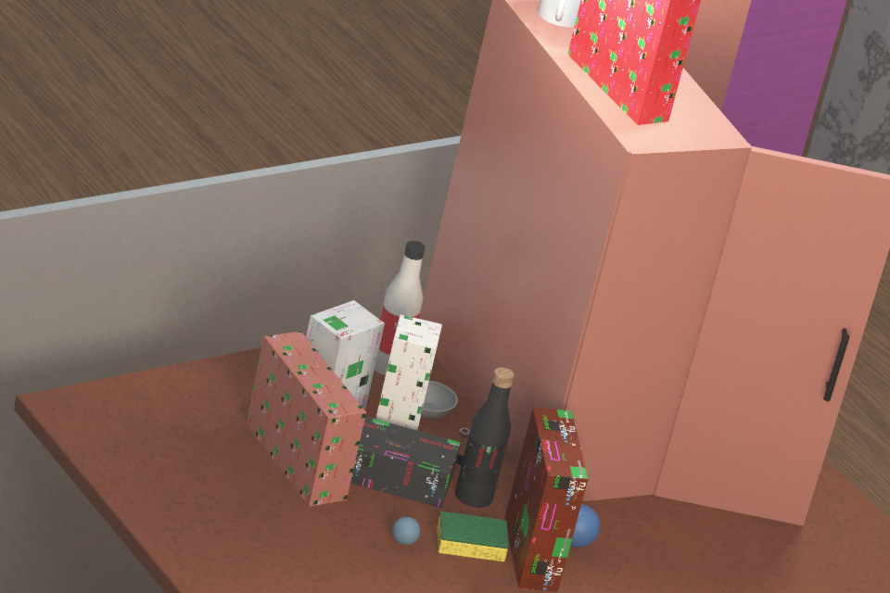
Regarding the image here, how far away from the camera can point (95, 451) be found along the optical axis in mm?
5391

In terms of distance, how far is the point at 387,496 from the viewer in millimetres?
5442

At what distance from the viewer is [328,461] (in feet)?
17.535

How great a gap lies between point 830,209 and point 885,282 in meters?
2.403

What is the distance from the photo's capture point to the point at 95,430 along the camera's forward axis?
5.437 m

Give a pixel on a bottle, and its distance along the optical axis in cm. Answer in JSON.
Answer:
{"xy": [400, 300], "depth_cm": 564.4}

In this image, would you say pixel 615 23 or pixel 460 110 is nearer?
pixel 615 23

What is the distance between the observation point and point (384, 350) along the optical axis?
569.7cm

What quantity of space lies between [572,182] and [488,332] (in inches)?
15.27

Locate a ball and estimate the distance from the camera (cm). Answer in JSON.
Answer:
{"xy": [406, 531], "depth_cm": 531.9}

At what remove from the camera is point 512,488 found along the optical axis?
17.787 ft

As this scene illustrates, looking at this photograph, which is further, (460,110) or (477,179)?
(460,110)

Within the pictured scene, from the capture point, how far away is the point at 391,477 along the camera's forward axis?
543.1 centimetres

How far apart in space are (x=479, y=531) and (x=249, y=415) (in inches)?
16.57

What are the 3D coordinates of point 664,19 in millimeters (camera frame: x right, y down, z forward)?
(316, -399, 5145)

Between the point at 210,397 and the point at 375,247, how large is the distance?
0.570 m

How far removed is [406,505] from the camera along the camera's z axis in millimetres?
5432

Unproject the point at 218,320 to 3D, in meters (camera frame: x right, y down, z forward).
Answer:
(-0.375, 0.039, 5.909)

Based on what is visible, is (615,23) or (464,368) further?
(464,368)
